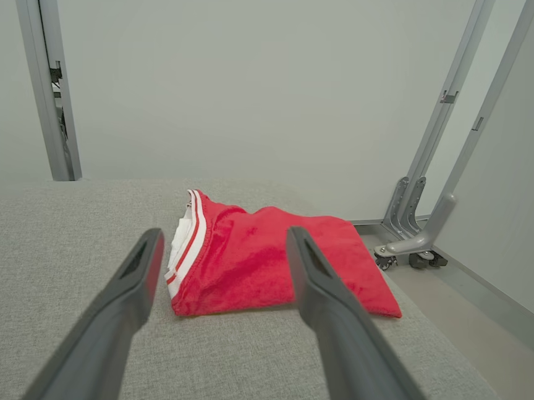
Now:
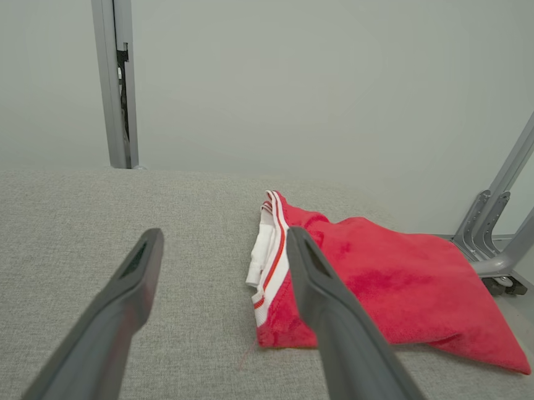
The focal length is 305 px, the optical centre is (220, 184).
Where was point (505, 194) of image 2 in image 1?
[421, 179]
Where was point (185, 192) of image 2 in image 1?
[120, 197]
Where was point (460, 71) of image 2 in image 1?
[369, 75]
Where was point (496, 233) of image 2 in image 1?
[418, 214]
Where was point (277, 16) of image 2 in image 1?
[203, 32]
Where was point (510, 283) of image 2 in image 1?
[431, 256]
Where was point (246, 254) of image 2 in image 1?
[170, 245]
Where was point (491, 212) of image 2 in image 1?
[412, 196]
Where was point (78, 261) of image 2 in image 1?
[16, 265]
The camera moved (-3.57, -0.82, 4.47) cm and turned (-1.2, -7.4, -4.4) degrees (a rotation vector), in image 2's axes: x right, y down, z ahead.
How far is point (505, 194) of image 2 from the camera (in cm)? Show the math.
Match in image 1: (421, 179)
Lens distortion: too large to triangulate
Depth by eye ~ 76.6 cm
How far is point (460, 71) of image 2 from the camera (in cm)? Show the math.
Match in image 1: (369, 75)
Lens distortion: too large to triangulate
Depth by eye ~ 61.2 cm
